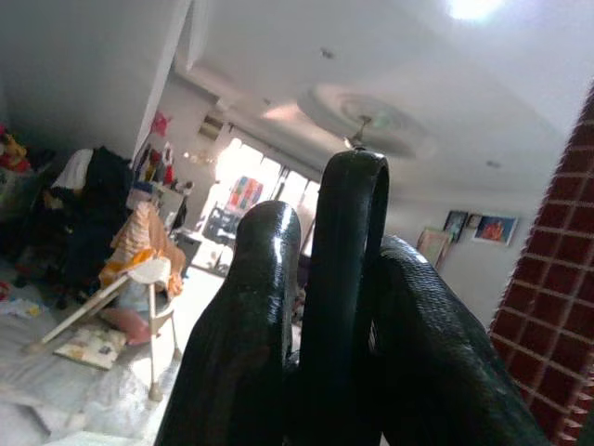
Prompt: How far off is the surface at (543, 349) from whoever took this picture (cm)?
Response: about 53.9 centimeters

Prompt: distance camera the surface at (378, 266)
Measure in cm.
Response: about 7.8 centimeters

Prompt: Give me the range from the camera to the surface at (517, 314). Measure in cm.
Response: about 59.6 centimeters

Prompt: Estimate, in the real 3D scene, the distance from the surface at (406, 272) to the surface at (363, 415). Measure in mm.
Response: about 29 millimeters

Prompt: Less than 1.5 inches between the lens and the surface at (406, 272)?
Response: no

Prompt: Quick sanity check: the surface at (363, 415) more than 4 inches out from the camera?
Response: no

